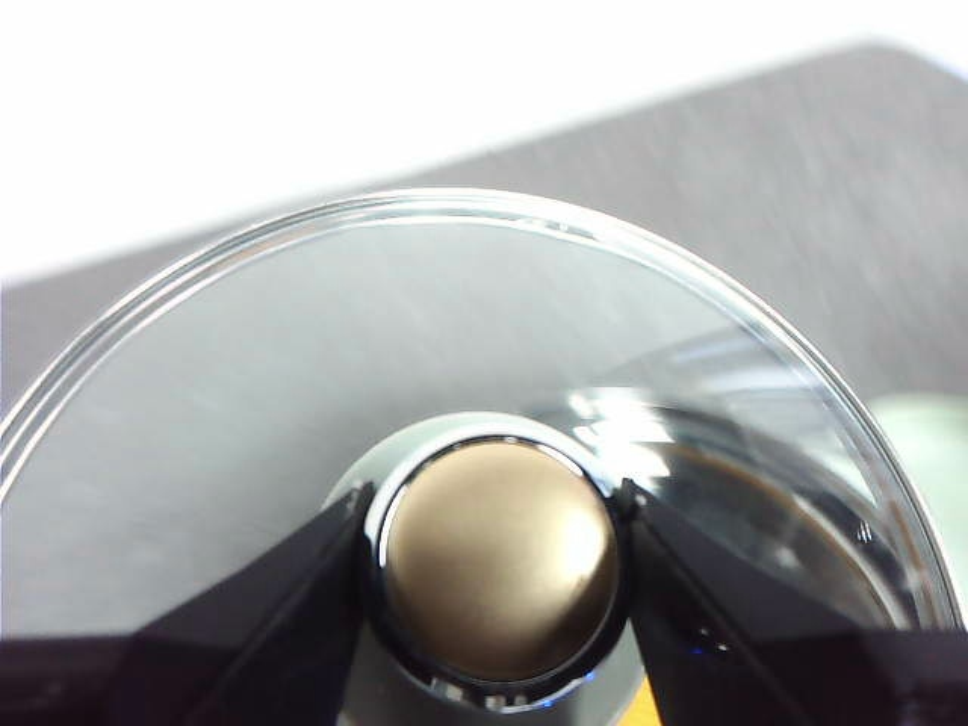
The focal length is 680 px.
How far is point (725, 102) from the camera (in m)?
0.771
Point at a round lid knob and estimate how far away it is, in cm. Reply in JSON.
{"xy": [502, 551], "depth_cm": 8.5}
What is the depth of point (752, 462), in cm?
30.1
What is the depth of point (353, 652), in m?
0.077
